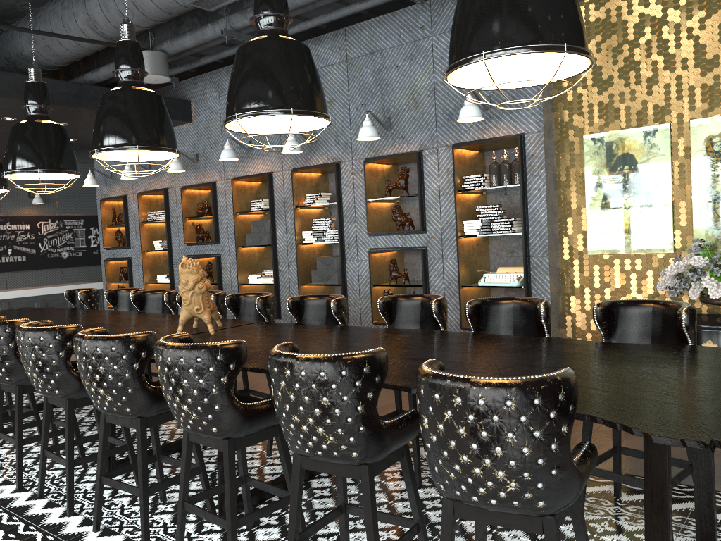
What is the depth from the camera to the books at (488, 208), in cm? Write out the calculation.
Opposite edges: (475, 208), (502, 208)
Actual size parallel to the image plane ≈ 26.4 cm
Size in pixels = 502 - 475 = 27 px
Focal length ≈ 620 px
Distance from the camera = focal length × actual size / size in pixels = 620 × 26.4 / 27 = 606.2 cm
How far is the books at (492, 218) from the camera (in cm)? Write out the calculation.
Opposite edges: (478, 218), (505, 217)
Actual size parallel to the image plane ≈ 26.6 cm
Size in pixels = √((505 - 478)² + (218 - 217)²) = 27 px
Distance from the camera = focal length × actual size / size in pixels = 620 × 26.6 / 27 = 610.8 cm
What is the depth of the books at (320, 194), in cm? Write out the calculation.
Opposite edges: (306, 196), (331, 194)
Actual size parallel to the image plane ≈ 29.9 cm
Size in pixels = √((331 - 306)² + (196 - 194)²) = 25 px
Distance from the camera = focal length × actual size / size in pixels = 620 × 29.9 / 25 = 741.5 cm
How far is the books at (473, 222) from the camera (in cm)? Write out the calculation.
Opposite edges: (462, 223), (481, 222)
Actual size parallel to the image plane ≈ 18.2 cm
Size in pixels = √((481 - 462)² + (223 - 222)²) = 19 px
Distance from the camera = focal length × actual size / size in pixels = 620 × 18.2 / 19 = 593.9 cm
